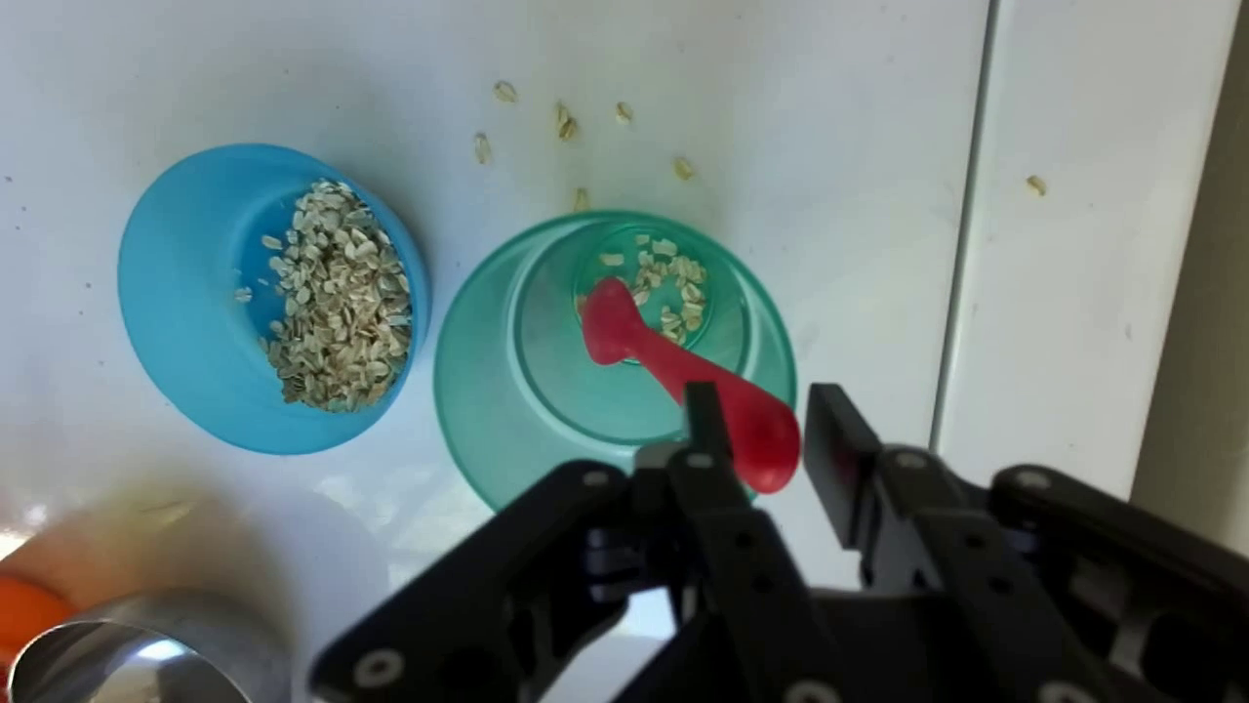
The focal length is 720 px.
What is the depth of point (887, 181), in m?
0.289
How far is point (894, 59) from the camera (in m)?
0.278
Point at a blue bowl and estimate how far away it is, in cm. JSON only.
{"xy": [194, 293], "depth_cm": 30.2}
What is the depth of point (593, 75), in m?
0.286
